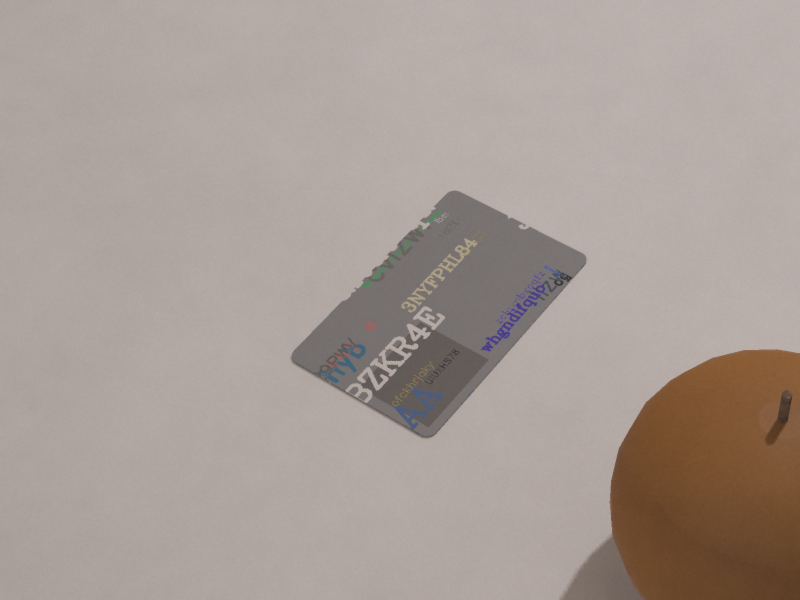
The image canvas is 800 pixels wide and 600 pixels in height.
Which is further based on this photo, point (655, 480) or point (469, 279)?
point (469, 279)

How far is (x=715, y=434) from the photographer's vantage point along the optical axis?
436 mm

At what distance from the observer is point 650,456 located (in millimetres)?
445

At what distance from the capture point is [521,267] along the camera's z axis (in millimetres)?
567

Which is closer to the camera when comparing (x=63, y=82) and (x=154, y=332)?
(x=154, y=332)

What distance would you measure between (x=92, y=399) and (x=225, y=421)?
0.042 m

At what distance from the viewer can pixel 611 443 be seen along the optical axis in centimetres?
52.3

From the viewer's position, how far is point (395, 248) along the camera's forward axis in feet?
1.887

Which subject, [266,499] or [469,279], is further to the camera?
[469,279]

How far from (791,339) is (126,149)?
0.231 meters

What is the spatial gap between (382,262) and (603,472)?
104 mm

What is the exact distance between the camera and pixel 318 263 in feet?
1.883

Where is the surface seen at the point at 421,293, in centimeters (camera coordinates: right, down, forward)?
(0.7, -0.2, 56.2)

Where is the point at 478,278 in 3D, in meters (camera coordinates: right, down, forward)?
(0.025, -0.007, 0.565)

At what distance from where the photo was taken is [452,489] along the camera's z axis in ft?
1.692

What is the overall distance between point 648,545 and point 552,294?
0.437ft

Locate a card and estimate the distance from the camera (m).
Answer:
(439, 312), 0.557 m

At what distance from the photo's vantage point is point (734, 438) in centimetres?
43.4
